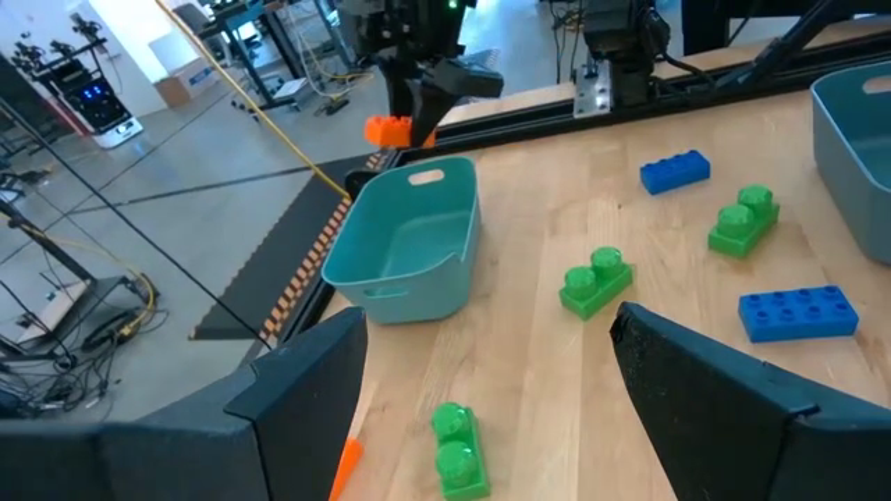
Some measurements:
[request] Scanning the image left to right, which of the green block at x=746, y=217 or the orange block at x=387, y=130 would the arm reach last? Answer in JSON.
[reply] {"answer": "the green block"}
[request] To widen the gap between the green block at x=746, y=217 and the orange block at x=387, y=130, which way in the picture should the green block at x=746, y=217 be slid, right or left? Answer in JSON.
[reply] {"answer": "right"}
